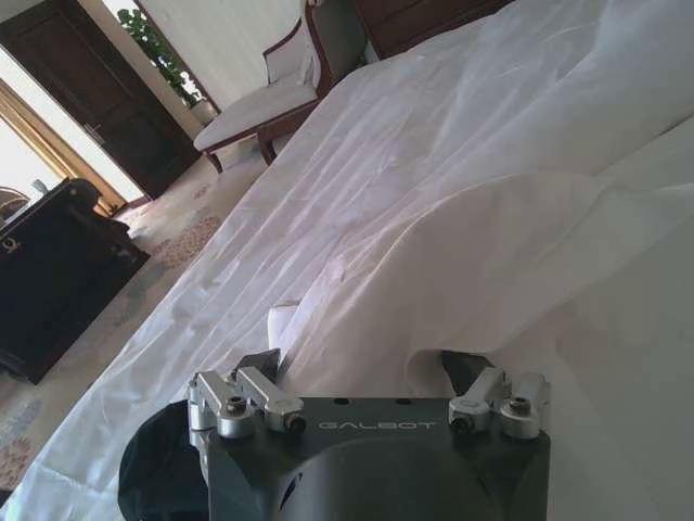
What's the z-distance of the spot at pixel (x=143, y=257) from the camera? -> 3.315 m
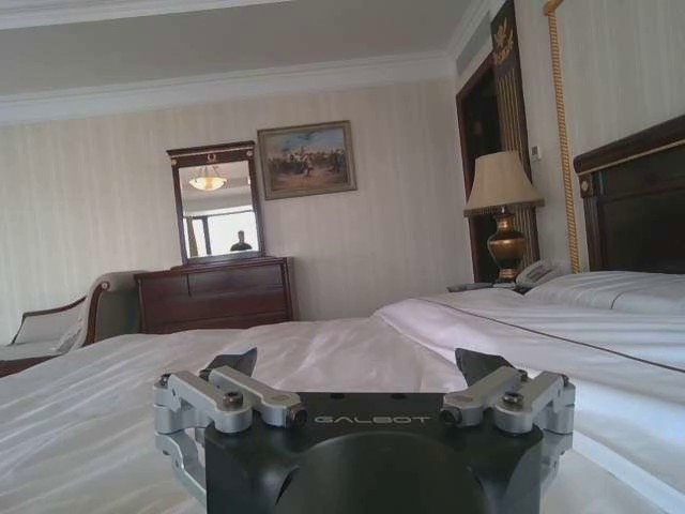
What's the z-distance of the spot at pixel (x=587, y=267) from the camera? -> 1.980 m
